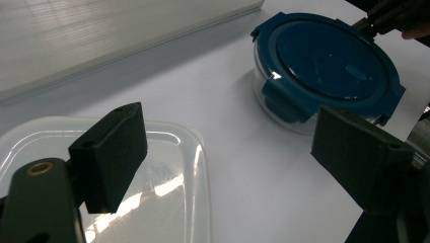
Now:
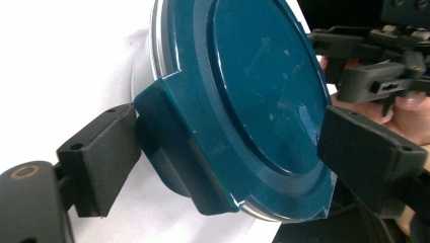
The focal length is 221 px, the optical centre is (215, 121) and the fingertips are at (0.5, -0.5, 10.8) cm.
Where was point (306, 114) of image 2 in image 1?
[353, 68]
